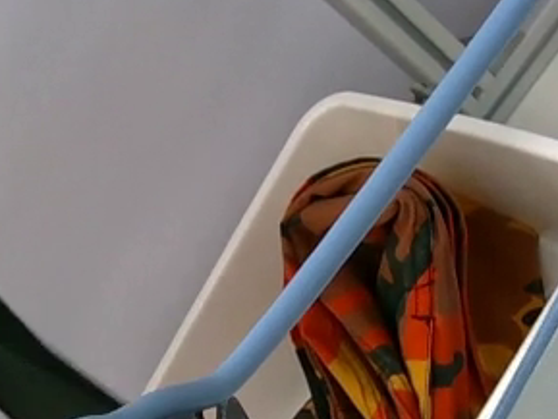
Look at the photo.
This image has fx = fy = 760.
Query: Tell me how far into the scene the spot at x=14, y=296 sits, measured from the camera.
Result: Looks like 63.2 cm.
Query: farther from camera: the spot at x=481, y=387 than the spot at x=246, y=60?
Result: No
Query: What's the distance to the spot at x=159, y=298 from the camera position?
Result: 69.8 cm from the camera.
